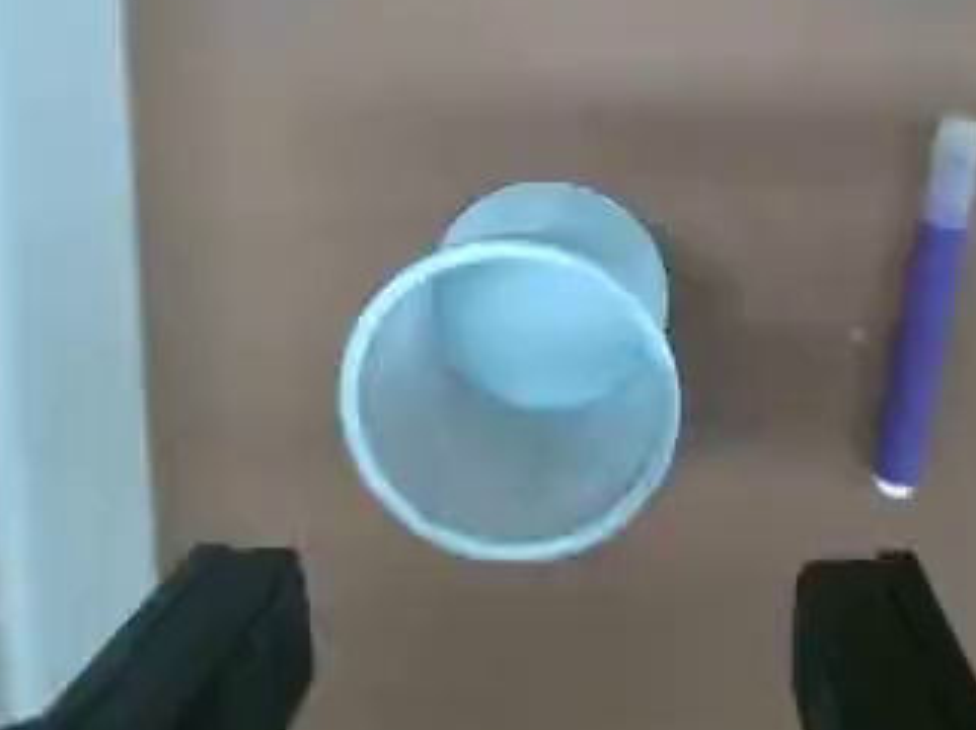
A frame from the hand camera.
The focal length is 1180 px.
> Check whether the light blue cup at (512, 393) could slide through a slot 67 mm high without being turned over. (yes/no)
No.
